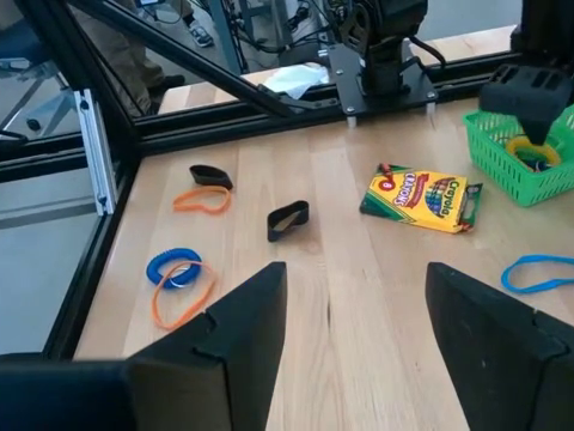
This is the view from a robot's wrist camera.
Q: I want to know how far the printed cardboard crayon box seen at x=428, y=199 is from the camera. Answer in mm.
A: It's roughly 399 mm from the lens.
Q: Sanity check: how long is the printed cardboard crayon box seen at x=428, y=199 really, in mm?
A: Estimated 112 mm.
